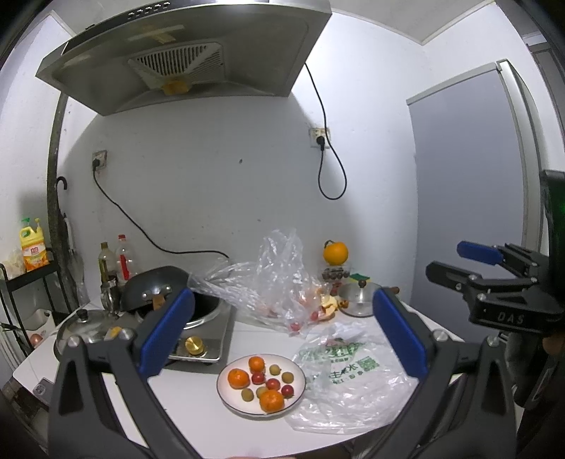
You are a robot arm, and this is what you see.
- sensor-to-black wok at [159, 282] distance: 0.552 meters
- sensor-to-orange at [335, 252] distance: 0.780 meters
- sensor-to-white plate at [226, 397] distance: 0.305 meters
- sensor-to-surface at [332, 209] distance: 0.897 meters
- sensor-to-surface at [151, 74] distance: 0.513 meters
- sensor-to-surface at [156, 394] distance: 0.297 meters
- closer: the surface at [175, 140] or the surface at [102, 293]: the surface at [102, 293]
- the surface at [323, 222] depth value: 0.896 meters
